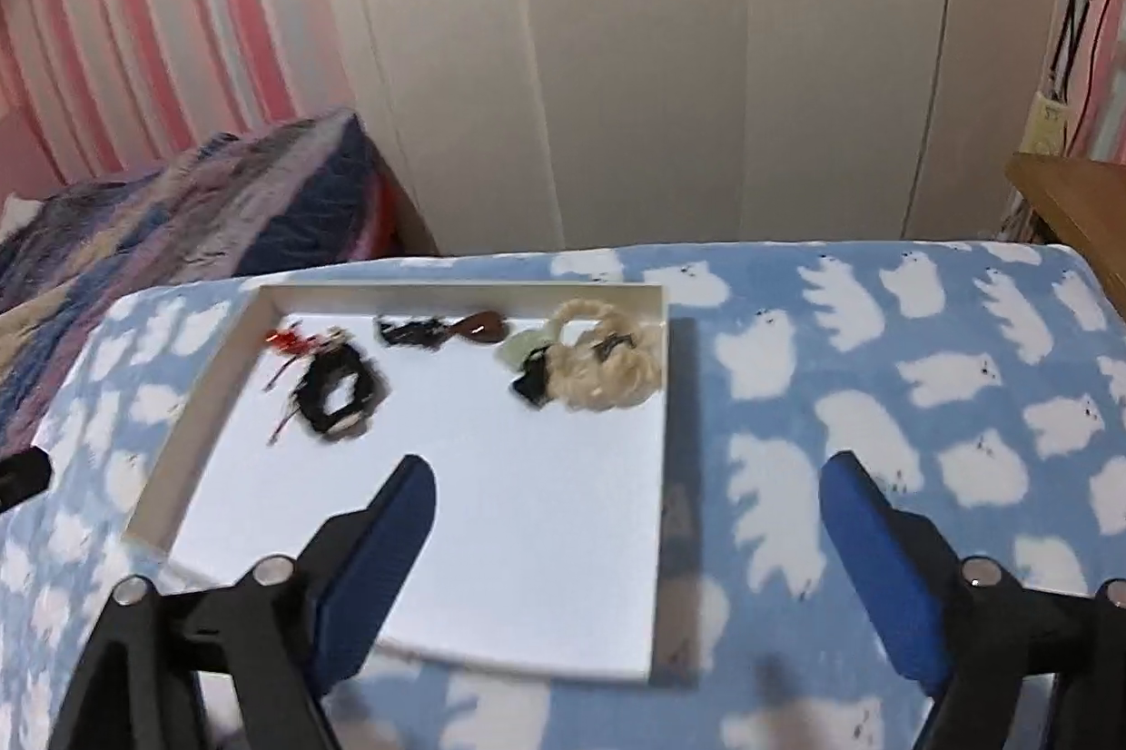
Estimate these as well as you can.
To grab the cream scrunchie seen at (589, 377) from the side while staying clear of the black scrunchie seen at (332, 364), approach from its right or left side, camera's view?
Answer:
right
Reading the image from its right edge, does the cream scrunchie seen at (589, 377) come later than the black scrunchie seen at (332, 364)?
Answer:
no
